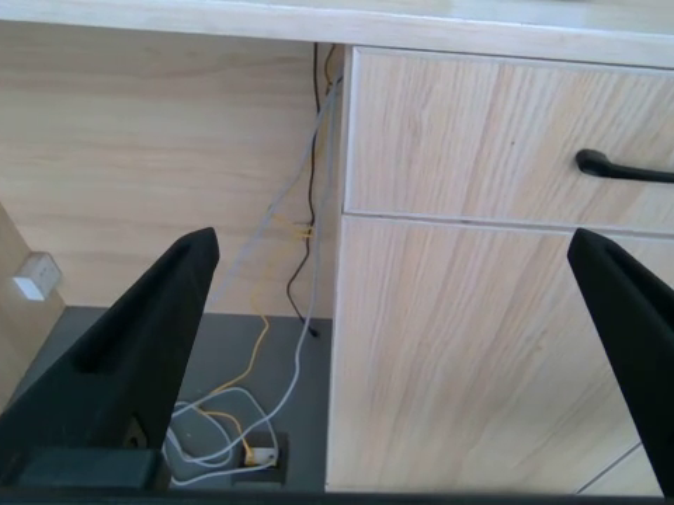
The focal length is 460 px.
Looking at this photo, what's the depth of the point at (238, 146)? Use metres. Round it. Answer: The camera sees the point at (238, 146) at a depth of 0.97 m.
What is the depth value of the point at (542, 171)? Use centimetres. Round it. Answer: The camera sees the point at (542, 171) at a depth of 32 cm.
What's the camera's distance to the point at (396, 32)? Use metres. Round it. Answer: The point at (396, 32) appears at a camera distance of 0.26 m.
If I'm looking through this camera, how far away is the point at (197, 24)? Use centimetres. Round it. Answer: The distance between the lens and the point at (197, 24) is 27 cm.
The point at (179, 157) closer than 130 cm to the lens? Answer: yes
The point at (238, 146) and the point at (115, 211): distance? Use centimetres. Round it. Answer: The distance of the point at (238, 146) from the point at (115, 211) is about 36 cm.
